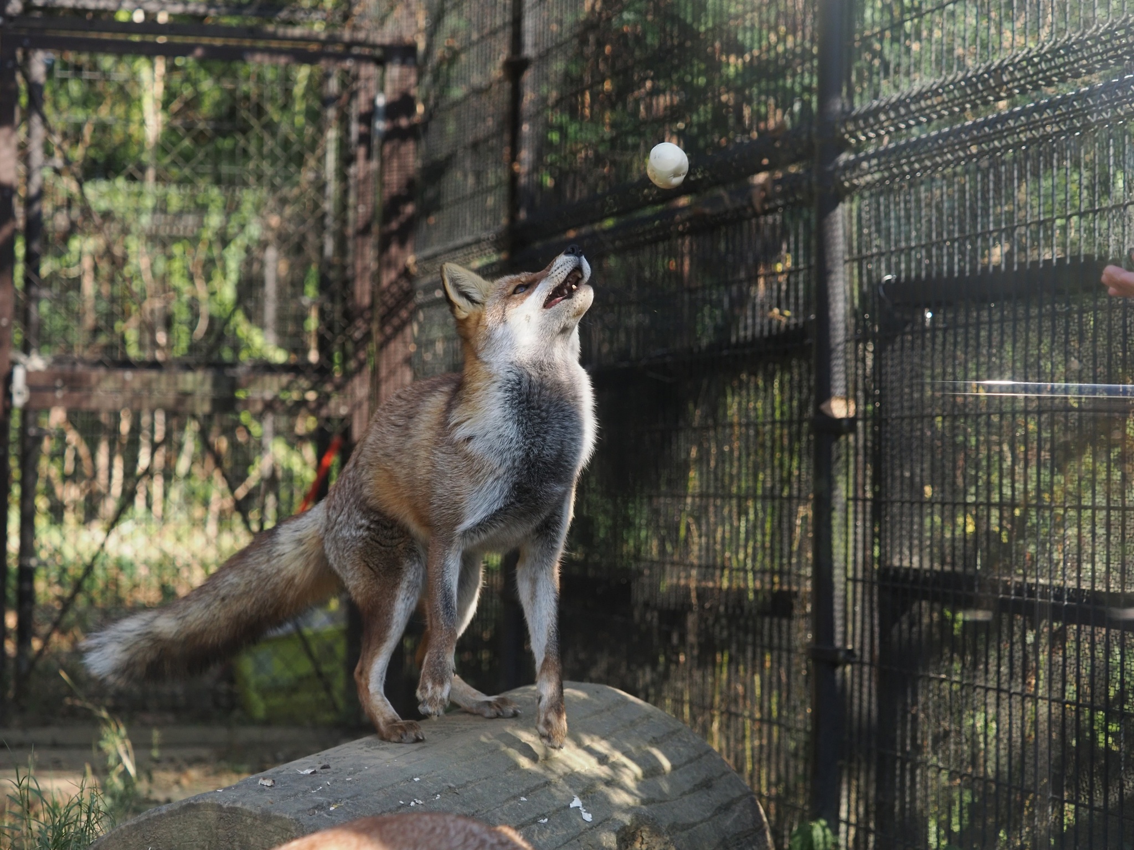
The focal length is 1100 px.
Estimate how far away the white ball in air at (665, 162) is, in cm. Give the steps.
Opposite edges: (667, 141), (667, 189)
Real span ≈ 16.6 cm
Apparent span = 189 - 141 = 48 px
Depth = focal length · real span / apparent span = 1100 · 16.6 / 48 = 380.4 cm
